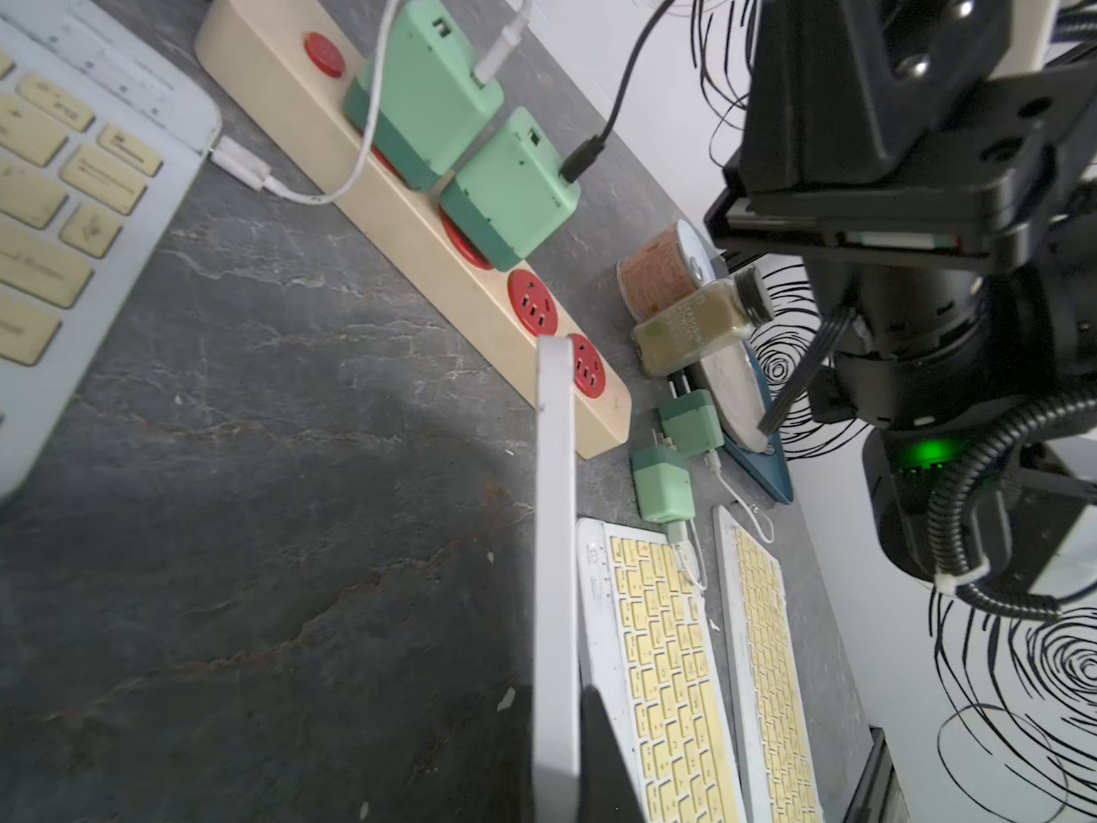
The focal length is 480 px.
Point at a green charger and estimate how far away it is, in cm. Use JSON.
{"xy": [438, 108], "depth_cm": 17.2}
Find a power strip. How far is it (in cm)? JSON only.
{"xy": [253, 33], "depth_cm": 16.5}
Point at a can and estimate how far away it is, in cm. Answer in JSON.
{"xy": [670, 268], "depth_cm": 39.9}
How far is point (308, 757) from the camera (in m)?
0.133
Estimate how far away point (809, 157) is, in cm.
13.8
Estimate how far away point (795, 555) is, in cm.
60.6
